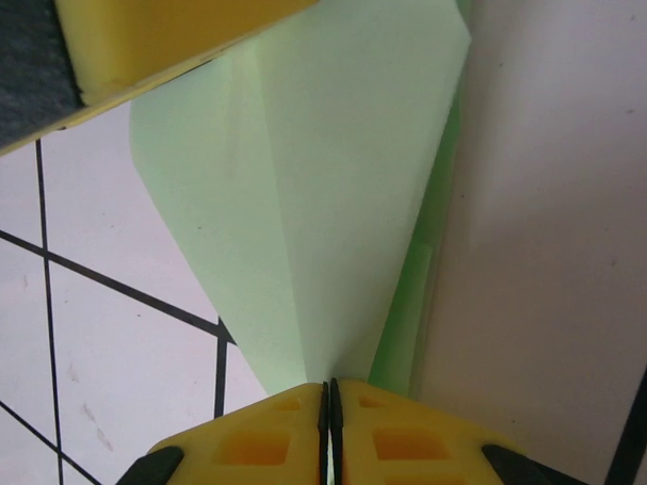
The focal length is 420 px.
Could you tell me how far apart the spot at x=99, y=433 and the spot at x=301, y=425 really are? 0.148 m.
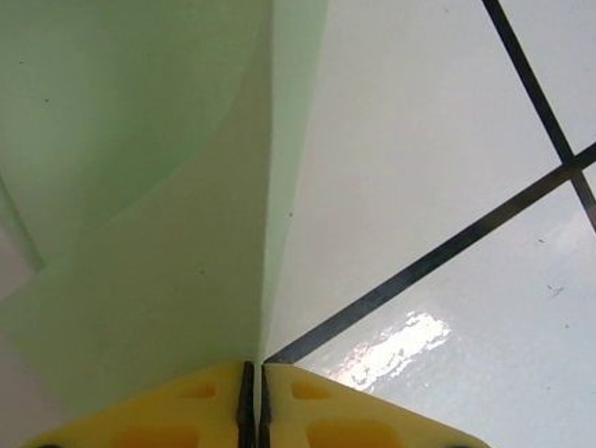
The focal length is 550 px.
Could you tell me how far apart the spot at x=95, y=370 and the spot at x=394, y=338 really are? 0.061 m.
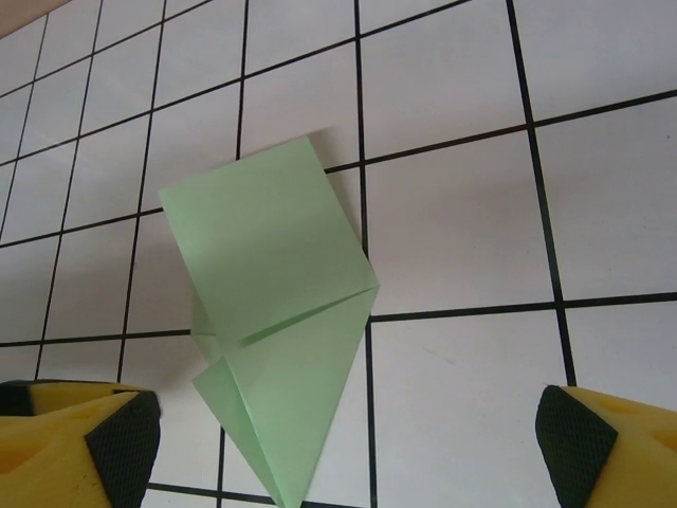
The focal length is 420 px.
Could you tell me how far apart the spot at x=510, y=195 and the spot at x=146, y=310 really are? 0.265 m.
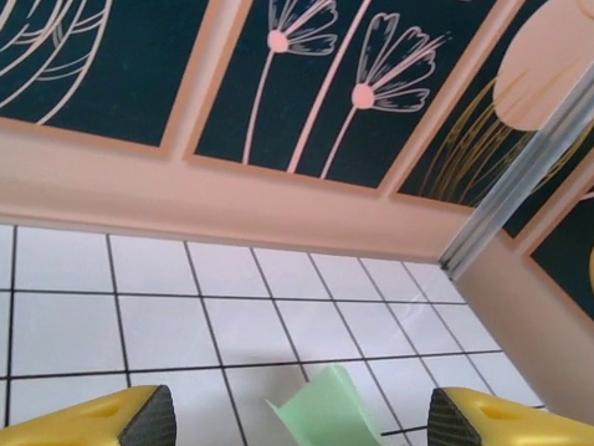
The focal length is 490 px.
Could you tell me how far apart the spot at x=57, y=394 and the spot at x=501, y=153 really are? 0.747 m.
